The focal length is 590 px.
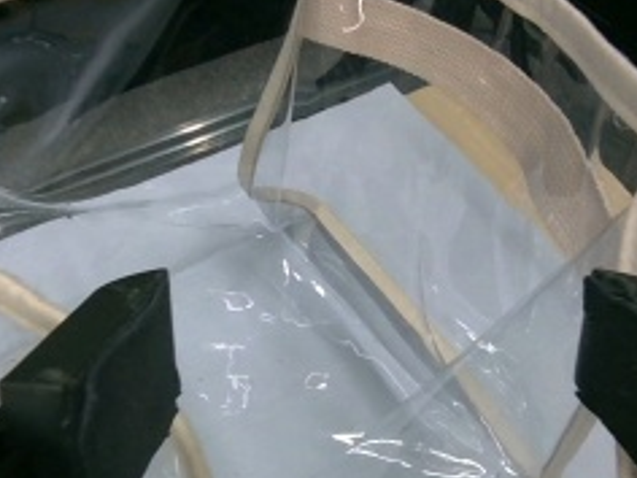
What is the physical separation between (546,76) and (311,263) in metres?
0.18

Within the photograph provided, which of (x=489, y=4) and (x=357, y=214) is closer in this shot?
(x=489, y=4)

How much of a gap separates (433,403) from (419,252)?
94mm

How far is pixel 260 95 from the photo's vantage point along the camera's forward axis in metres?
0.29

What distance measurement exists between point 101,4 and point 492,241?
0.812 ft

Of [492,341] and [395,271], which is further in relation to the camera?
[395,271]

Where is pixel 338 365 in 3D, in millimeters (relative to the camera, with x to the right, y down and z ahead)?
(11, 67, 306)

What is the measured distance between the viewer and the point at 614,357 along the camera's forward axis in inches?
3.42

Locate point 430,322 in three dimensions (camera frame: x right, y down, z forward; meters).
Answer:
(0.062, 0.046, 0.320)

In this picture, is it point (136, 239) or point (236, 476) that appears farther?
point (136, 239)

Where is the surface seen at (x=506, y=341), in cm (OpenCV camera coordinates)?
(10.1, 5.5, 31.1)

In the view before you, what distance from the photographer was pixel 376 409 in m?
0.29

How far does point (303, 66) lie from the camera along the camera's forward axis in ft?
0.91

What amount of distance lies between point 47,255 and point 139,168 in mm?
80

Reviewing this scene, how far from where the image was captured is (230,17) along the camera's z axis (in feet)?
0.81

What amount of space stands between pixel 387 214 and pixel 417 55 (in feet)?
0.43

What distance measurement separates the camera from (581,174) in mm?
171

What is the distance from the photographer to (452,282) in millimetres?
336

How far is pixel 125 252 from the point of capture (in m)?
0.34

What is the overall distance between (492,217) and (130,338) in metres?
0.32

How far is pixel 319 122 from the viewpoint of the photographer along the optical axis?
0.41m

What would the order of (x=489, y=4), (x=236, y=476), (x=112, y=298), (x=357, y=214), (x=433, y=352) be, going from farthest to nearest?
(x=357, y=214) → (x=433, y=352) → (x=236, y=476) → (x=489, y=4) → (x=112, y=298)

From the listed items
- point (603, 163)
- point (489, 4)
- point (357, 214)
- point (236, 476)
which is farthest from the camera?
point (357, 214)
